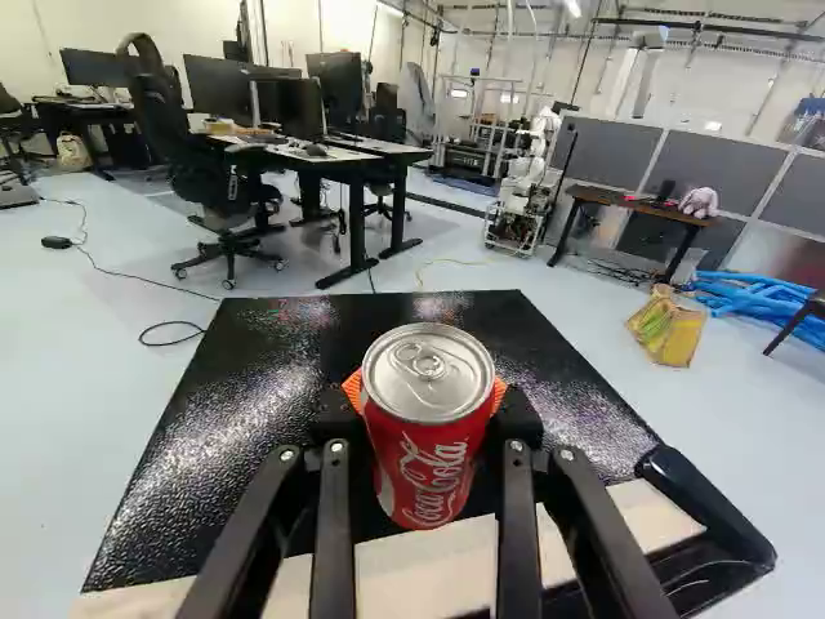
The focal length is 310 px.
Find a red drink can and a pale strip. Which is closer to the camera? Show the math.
Red drink can: at (431, 464), depth ≈ 13.3 cm
Pale strip: at (553, 547), depth ≈ 22.0 cm
Compare the depths: 13.3 < 22.0
Answer: red drink can
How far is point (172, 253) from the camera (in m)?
2.153
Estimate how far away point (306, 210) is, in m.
3.079
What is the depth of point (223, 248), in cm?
207.4
